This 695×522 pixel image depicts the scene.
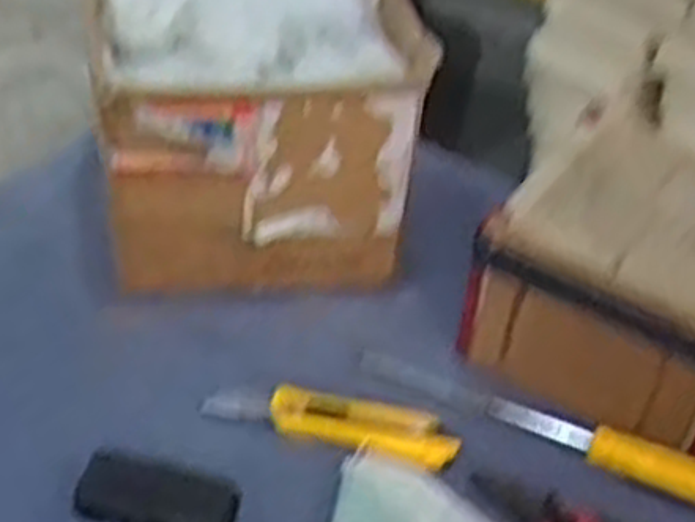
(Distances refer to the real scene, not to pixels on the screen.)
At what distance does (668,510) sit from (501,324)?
181 mm

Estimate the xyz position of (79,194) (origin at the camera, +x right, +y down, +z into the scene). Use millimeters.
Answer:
(-256, -63, 1126)

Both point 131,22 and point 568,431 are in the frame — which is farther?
point 131,22

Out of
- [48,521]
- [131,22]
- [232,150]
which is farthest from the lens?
[131,22]

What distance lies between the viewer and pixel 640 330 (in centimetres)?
85.3

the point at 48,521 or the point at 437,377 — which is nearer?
the point at 48,521

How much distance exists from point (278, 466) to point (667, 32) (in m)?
1.468

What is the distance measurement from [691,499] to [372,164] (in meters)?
0.343

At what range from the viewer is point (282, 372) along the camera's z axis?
0.933 m

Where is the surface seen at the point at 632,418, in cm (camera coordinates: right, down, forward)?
(21.3, 11.8, 90.0)

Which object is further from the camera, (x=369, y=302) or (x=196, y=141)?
(x=369, y=302)

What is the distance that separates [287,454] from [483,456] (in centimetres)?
14.3

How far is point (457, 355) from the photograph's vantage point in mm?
967

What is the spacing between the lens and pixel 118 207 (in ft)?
3.070

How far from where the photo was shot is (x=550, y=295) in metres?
0.882

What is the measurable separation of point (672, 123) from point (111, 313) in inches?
60.70

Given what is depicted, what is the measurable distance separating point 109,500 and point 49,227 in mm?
319

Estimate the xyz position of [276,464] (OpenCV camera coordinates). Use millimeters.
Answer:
(-51, 146, 858)

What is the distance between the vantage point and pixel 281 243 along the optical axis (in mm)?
974

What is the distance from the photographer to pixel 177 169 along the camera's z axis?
91.2 cm

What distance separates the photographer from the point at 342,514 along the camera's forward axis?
826mm

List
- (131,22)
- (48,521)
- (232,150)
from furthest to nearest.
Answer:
(131,22) > (232,150) > (48,521)

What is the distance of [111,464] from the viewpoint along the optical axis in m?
0.831
